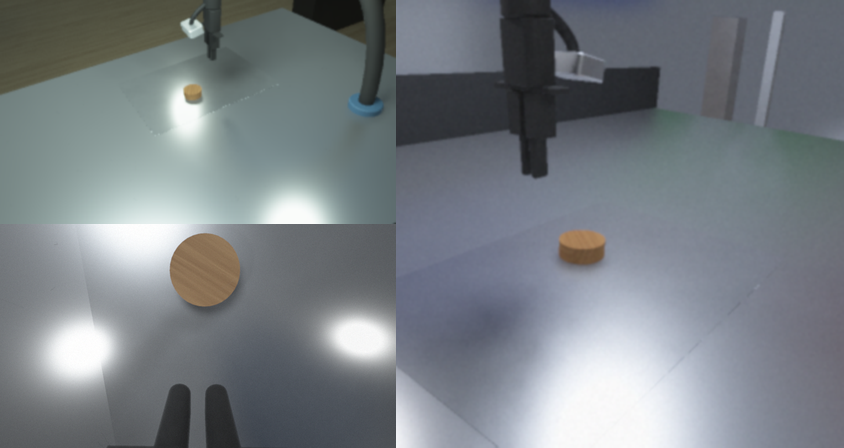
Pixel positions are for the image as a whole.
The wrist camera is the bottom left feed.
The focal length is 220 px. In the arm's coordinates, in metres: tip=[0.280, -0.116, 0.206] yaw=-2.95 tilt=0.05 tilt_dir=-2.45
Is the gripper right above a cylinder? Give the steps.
Cylinder: pixel (204, 269)
Where the gripper would land: (193, 343)
Offset right in the picture ≈ 0.008 m
Offset up in the picture ≈ 0.069 m
Picture right, in the arm's axes = (cos(yaw), sin(yaw)) = (cos(-2.95), sin(-2.95)) = (-0.982, -0.190)
Picture up, in the arm's axes = (-sin(yaw), cos(yaw)) = (0.190, -0.982)
Move = offset right × picture right + offset up × picture up = 0.008 × (-0.982, -0.190) + 0.069 × (0.190, -0.982) = (0.005, -0.069) m
Target = tip + move = (0.280, -0.116) + (0.005, -0.069) = (0.285, -0.185) m
Distance to move = √(0.005² + (-0.069)²) = 0.069 m
Lined up (within 0.02 m)? 0.069 ≥ 0.02, so no
